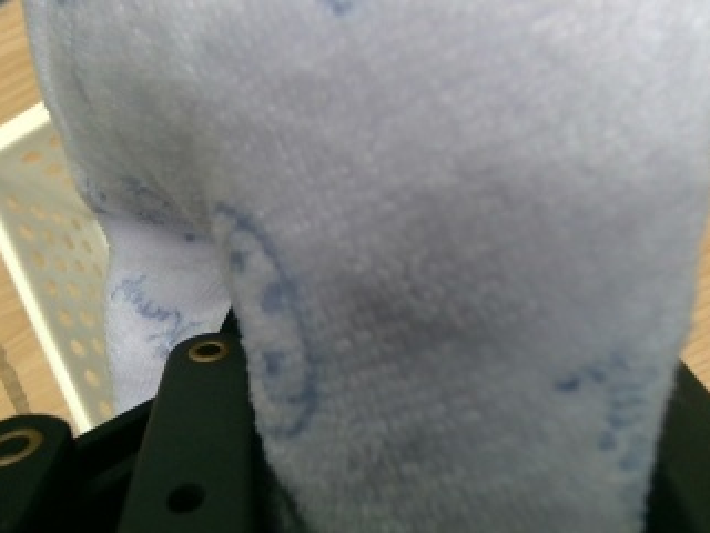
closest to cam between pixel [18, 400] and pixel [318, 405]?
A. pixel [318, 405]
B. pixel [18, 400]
A
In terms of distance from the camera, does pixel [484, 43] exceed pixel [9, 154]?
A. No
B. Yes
A
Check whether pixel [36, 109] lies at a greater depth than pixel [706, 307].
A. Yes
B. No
B
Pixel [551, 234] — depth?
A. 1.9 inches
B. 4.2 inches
A
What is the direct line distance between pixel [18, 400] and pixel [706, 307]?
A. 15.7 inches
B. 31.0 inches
A
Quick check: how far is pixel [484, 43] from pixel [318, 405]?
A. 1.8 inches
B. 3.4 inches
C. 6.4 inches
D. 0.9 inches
A
